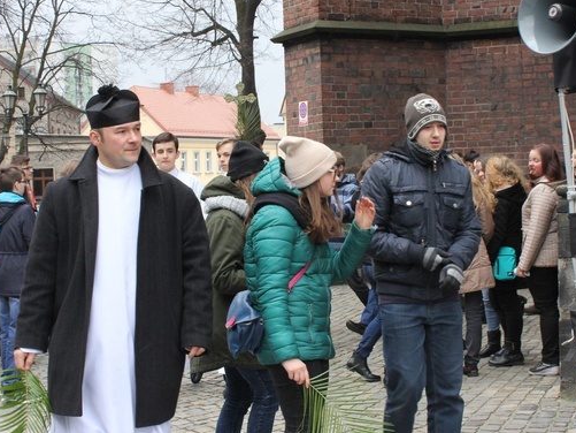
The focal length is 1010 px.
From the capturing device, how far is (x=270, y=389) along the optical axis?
5.24 meters

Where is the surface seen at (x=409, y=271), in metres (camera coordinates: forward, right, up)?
(5.16, 0.62, -0.28)

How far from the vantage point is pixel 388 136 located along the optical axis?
43.6 ft

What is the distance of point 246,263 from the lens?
470cm

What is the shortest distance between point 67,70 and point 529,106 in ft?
111

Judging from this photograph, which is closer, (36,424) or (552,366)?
(36,424)

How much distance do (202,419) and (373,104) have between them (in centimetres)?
669

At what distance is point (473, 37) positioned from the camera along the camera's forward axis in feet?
44.2

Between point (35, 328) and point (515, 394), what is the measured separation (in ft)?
14.9

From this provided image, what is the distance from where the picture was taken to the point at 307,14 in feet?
42.6

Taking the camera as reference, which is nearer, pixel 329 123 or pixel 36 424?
pixel 36 424

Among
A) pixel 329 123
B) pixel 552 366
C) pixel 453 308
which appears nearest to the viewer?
pixel 453 308

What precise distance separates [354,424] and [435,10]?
1007 cm

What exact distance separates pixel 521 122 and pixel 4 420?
10.2 m

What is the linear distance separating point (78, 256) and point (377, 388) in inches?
174

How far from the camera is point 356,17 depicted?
12954mm

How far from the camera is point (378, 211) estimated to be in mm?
5266

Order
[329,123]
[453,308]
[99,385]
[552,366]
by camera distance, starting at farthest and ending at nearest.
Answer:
[329,123]
[552,366]
[453,308]
[99,385]

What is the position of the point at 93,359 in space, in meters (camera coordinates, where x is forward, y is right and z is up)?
(4.06, -0.78, -0.58)

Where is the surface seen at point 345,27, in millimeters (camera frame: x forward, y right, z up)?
(12768, 728, 2395)

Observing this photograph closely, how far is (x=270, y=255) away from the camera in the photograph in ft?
14.8

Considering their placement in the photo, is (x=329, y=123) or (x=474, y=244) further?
(x=329, y=123)

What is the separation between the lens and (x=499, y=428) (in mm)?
6645
